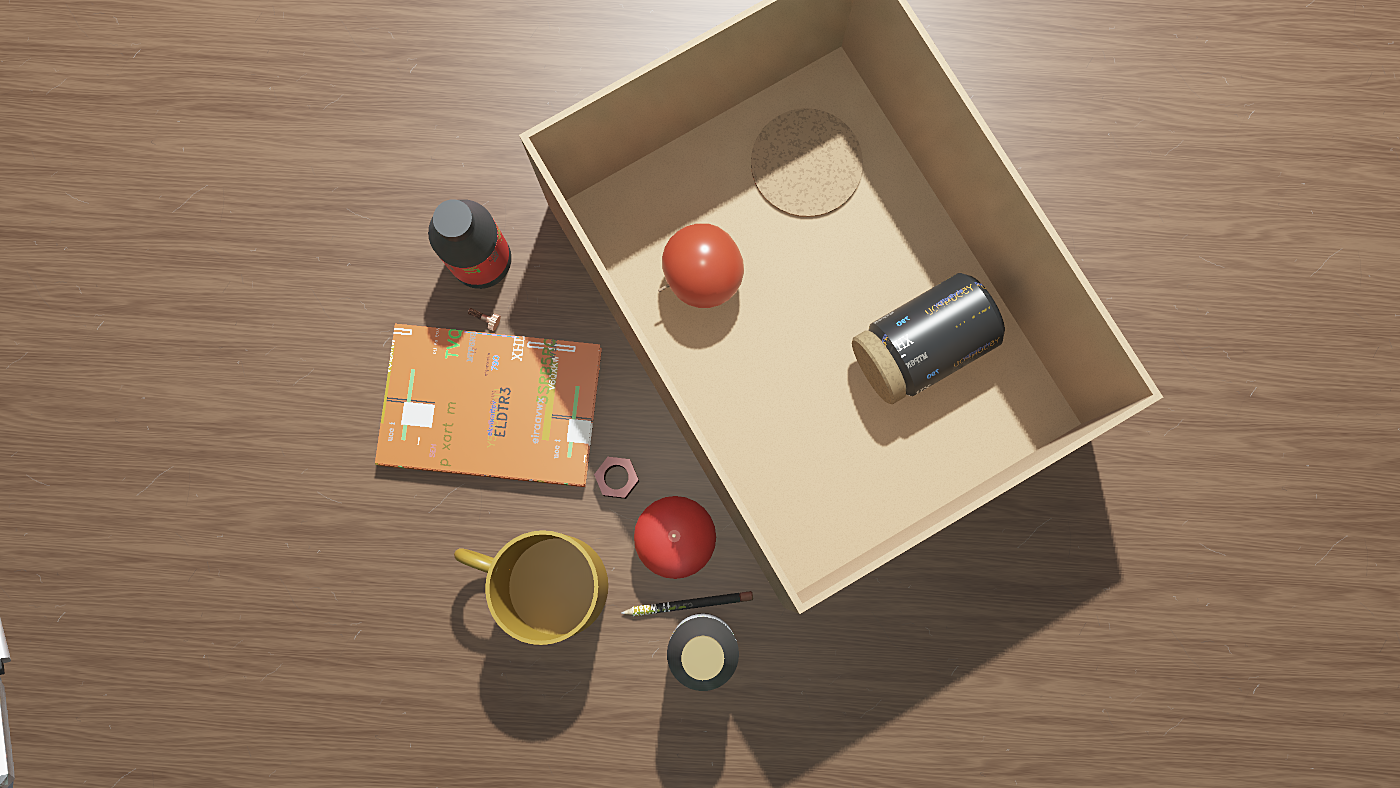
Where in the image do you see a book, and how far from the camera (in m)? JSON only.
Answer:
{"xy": [489, 405], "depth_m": 1.019}

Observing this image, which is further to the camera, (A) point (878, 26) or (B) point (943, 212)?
(B) point (943, 212)

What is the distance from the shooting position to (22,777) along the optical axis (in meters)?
0.991

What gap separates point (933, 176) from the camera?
1.039 m

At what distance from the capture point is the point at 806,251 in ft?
3.449

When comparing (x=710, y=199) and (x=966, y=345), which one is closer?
(x=966, y=345)

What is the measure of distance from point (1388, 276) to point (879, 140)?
1.485ft

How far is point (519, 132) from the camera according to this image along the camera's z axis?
42.17 inches

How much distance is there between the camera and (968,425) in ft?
3.374

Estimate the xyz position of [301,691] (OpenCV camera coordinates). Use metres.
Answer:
(-0.327, 0.244, 1.001)

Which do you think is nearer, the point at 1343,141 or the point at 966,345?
the point at 966,345

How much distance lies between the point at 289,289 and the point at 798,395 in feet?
1.467

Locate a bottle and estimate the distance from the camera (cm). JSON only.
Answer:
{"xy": [702, 652], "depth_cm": 85.4}

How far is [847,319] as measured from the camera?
1042 millimetres

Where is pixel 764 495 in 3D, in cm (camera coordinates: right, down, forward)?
(5.4, 8.5, 102.0)

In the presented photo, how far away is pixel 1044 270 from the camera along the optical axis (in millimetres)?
925

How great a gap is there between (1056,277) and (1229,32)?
1.164ft

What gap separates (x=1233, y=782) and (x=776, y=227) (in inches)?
23.26

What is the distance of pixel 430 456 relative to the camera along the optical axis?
3.322ft
